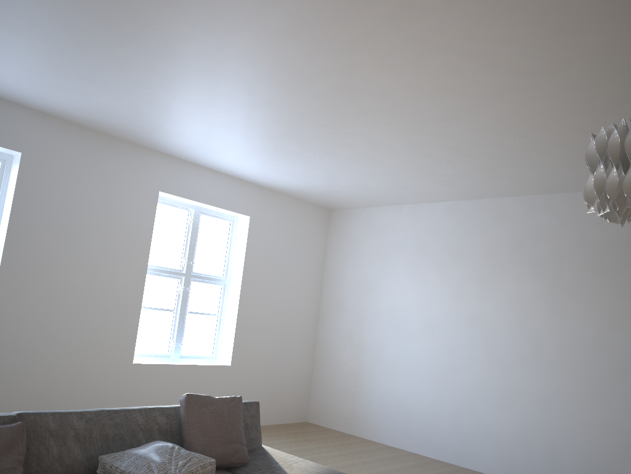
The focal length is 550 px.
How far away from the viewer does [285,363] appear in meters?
6.77

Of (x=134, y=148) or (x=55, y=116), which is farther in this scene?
(x=134, y=148)

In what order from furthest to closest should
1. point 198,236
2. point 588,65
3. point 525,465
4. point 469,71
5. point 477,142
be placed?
point 198,236, point 525,465, point 477,142, point 469,71, point 588,65

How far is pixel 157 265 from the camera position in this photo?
5.77m

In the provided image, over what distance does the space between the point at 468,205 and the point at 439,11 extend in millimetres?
3670

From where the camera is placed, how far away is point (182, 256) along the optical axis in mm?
5989

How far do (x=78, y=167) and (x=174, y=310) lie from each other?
1.82 metres

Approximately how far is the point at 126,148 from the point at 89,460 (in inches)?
133

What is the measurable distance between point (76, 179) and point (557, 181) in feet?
14.3

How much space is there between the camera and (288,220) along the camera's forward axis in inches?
269

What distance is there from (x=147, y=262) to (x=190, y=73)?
2399 millimetres

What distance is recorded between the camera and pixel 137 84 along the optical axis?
12.6ft

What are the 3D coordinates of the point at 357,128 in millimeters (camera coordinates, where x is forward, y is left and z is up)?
(4208, -320, 904)

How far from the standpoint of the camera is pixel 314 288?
716 centimetres

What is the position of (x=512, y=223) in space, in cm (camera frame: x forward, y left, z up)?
(563, -203, 23)

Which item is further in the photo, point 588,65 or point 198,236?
point 198,236

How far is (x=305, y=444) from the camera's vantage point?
5744 mm

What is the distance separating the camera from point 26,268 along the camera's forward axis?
4590 millimetres

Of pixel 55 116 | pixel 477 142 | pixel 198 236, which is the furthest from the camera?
pixel 198 236

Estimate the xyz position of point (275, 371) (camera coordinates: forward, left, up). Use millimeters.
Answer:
(6641, 483, -1531)

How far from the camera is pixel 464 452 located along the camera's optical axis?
18.2ft

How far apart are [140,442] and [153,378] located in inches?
108

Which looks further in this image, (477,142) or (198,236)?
(198,236)
